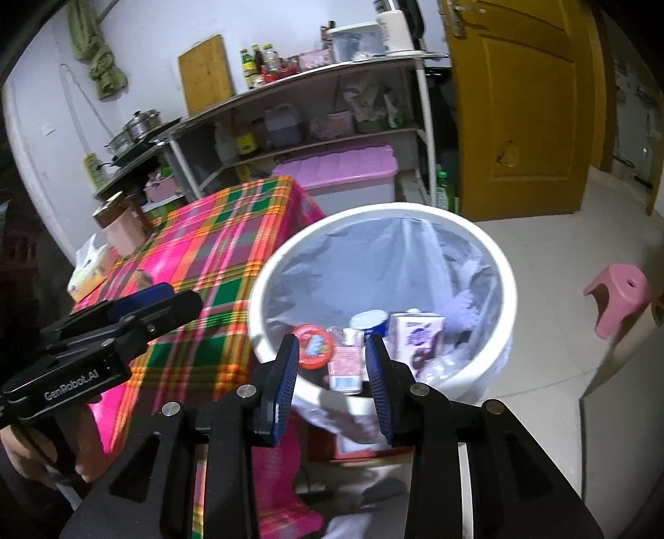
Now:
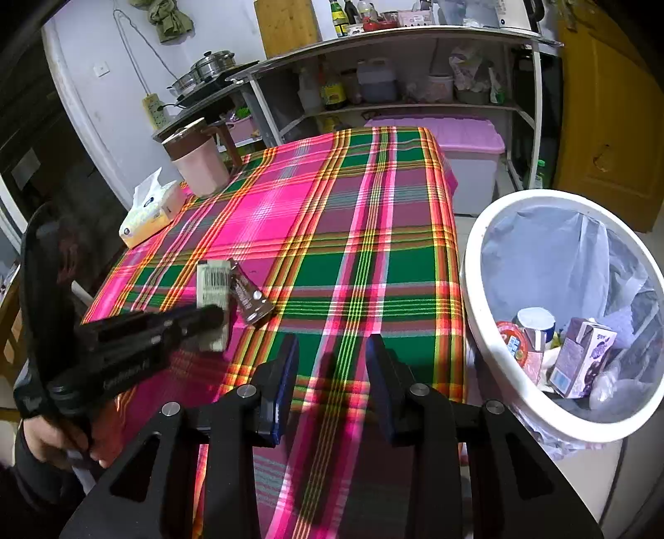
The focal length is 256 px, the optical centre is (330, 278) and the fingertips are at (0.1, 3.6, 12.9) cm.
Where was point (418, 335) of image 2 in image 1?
[218, 336]
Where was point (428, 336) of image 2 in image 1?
[222, 337]
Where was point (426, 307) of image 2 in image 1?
[227, 318]
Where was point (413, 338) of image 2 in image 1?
[215, 339]
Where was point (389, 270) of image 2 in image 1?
[215, 298]
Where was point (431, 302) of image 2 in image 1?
[230, 314]
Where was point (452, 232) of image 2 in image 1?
[263, 263]
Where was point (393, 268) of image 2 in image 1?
[217, 295]
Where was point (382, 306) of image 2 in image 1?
[205, 321]
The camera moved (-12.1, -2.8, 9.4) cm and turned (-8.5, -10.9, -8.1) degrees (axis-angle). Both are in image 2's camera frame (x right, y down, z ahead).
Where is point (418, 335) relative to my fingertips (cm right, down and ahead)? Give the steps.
Same point in image 1: (218, 336)
Lens distortion: too large to triangulate
Estimated depth ~ 15.2 cm
Right of the camera ~ 5.5 cm
Down from the camera ~ 3.6 cm
From the fingertips = (right, down, depth) - fingertips = (5.5, 3.6, 15.2) - (0.1, 3.6, 12.9) = (5.4, 0.0, 2.3) cm
Between the fingers? no
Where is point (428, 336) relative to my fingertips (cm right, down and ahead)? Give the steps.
Same point in image 1: (222, 337)
Lens distortion: too large to triangulate
Estimated depth ~ 14.9 cm
Right of the camera ~ 6.1 cm
Down from the camera ~ 3.6 cm
From the fingertips = (right, down, depth) - fingertips = (6.1, 3.6, 14.9) - (0.1, 3.6, 12.9) = (6.0, 0.0, 2.0) cm
Between the fingers? no
